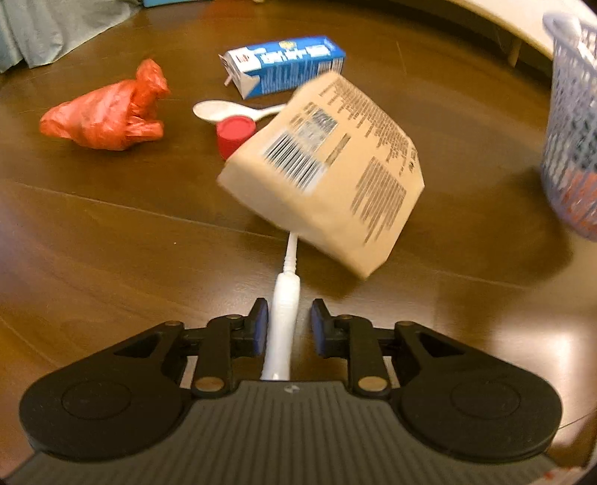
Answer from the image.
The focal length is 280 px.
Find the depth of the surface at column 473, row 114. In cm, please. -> ~29.0 cm
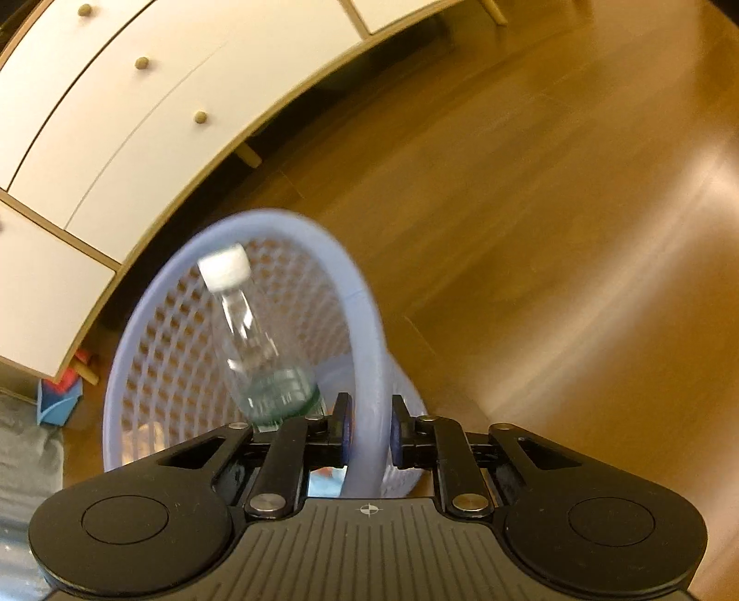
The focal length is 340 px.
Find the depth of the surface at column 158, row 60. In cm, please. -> ~32.0 cm
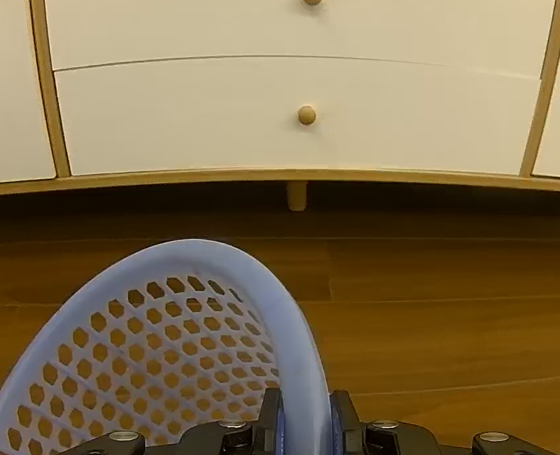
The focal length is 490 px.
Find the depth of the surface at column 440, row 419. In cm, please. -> ~43.5 cm
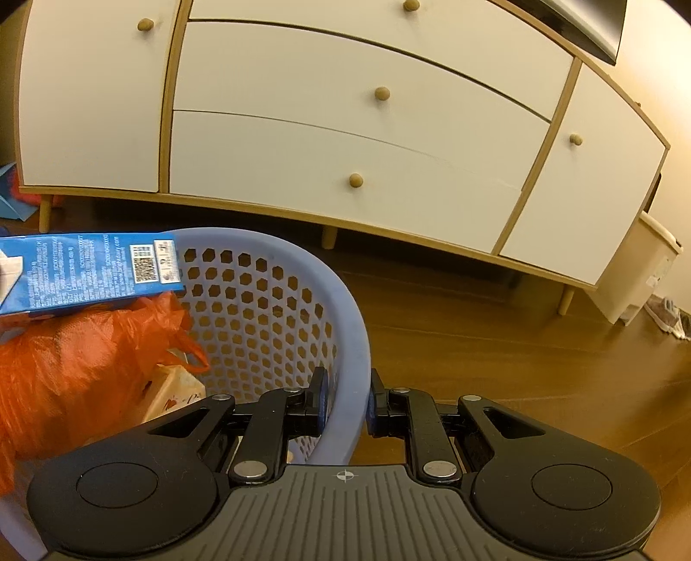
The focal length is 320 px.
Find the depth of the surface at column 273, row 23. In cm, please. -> ~30.6 cm
